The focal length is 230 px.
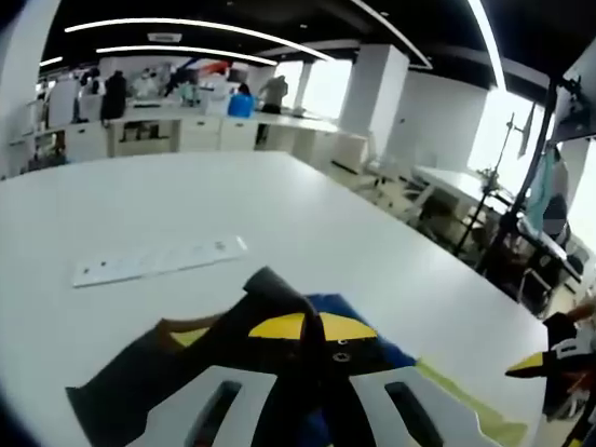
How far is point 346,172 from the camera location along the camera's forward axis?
139.47 inches

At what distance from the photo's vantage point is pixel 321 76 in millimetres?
4715

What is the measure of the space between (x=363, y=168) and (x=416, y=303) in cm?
315.9

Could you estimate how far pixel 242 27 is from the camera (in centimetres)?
348.0

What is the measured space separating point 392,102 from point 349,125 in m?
0.983

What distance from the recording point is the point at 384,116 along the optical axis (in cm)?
367.9

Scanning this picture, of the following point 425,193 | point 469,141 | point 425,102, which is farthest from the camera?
point 425,102

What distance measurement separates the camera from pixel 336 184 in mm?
770

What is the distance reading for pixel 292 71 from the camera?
5239 mm

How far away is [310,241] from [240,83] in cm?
434.4

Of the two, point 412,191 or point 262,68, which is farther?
point 262,68

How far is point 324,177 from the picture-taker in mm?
800

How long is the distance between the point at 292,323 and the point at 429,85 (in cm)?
515.9

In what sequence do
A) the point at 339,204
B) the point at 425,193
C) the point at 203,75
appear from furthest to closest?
the point at 203,75 → the point at 425,193 → the point at 339,204

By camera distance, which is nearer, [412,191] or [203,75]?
[412,191]

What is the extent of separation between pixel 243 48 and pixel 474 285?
674.6 centimetres

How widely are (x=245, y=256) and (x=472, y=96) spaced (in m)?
4.841

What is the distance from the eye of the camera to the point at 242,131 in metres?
2.069

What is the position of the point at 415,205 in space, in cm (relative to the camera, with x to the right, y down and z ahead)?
(106.6, -16.0, 190.0)

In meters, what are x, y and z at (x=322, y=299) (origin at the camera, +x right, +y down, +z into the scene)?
(0.032, 0.104, 0.300)

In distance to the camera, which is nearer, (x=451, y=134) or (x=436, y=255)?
(x=436, y=255)

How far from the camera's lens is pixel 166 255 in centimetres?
31.3

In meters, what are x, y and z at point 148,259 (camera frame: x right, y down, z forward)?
(-0.228, 0.056, 0.292)
